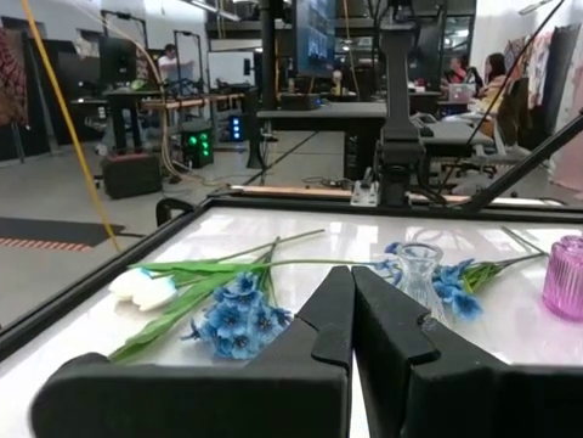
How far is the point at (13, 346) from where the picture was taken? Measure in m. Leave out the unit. 0.391
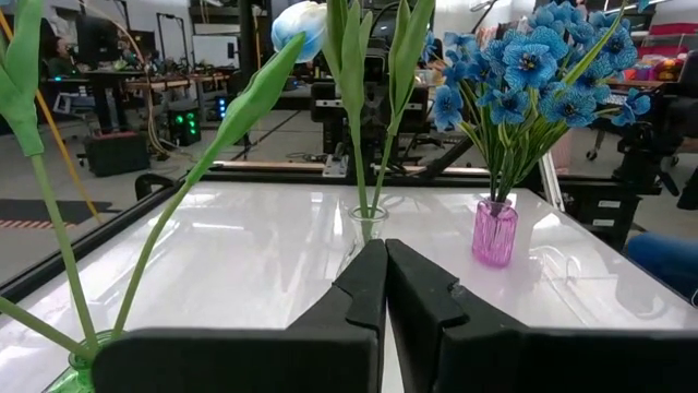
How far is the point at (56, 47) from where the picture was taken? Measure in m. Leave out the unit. 3.992
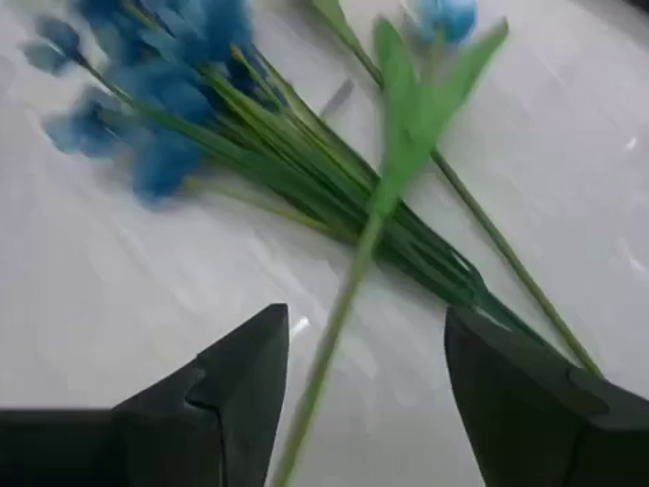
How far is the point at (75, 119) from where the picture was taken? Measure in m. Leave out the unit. 0.175
